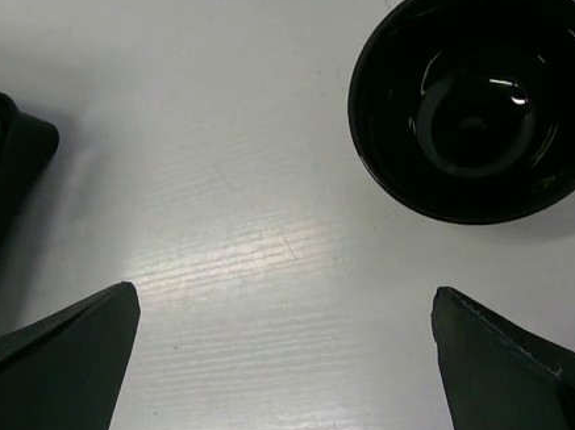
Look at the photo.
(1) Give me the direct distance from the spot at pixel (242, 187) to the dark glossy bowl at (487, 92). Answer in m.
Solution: I get 0.146 metres.
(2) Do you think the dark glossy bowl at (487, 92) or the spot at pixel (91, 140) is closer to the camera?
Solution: Going with the dark glossy bowl at (487, 92).
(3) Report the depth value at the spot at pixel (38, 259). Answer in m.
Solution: It's about 0.355 metres away.
